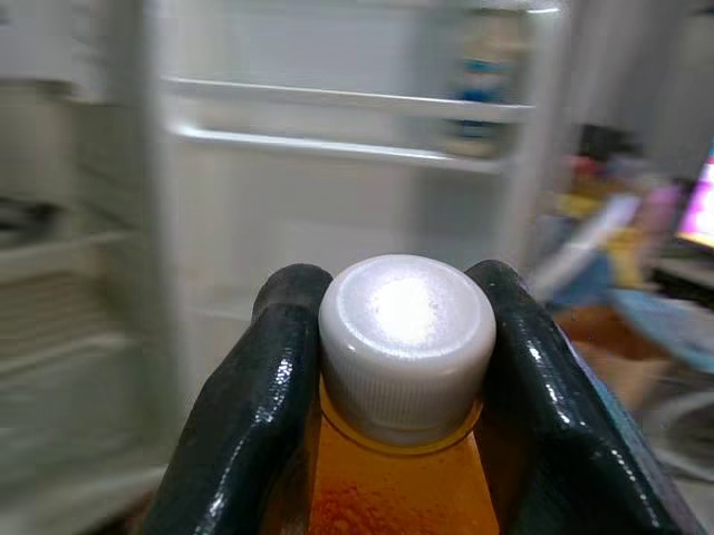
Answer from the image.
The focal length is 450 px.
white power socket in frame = Nope
distance the white ribbed cap at column 404, row 369 to point column 450, row 133 = 15 inches
point column 507, row 54 z-depth = 15 inches
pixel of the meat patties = No meat patties in this image
